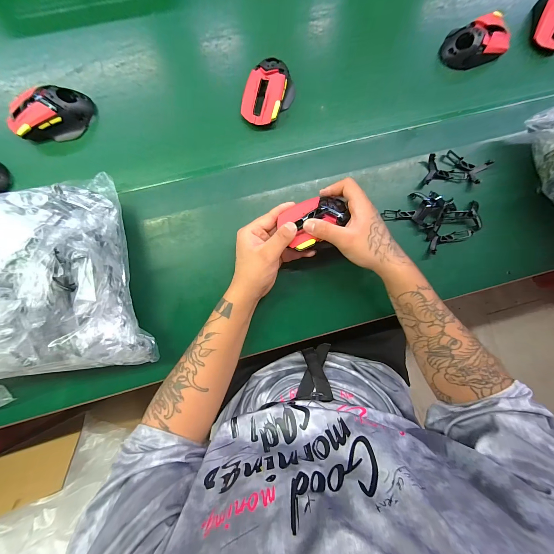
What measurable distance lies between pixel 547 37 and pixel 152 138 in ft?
2.256

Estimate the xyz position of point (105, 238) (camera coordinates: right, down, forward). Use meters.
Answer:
(-0.225, -0.051, 0.338)

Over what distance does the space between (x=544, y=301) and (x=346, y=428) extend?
1396 millimetres

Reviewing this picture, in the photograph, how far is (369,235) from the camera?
0.330 metres

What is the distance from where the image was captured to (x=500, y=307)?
1132 mm

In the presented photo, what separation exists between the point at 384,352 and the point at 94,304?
21.04 inches

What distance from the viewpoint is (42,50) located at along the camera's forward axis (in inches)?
16.46

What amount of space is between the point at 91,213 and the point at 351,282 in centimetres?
38.9

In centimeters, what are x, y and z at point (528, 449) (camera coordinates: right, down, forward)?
(24.3, 16.7, 24.9)

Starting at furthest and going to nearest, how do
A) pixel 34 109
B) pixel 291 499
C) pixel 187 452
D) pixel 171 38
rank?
1. pixel 171 38
2. pixel 34 109
3. pixel 187 452
4. pixel 291 499

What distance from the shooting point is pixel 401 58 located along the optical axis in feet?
1.502

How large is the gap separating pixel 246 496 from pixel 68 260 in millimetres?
316

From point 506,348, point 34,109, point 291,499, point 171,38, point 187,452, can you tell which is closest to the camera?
point 291,499

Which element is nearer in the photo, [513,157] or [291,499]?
[291,499]

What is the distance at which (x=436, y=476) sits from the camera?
0.793 feet

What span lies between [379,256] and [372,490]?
248mm

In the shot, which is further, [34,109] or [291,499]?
[34,109]

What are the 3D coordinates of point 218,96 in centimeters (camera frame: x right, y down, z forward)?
(-9.7, -29.6, 42.3)

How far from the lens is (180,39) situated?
1.370ft

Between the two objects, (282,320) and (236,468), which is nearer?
(236,468)

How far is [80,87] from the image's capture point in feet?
1.335

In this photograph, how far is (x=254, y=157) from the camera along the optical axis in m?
0.425

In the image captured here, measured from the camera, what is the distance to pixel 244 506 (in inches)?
9.40
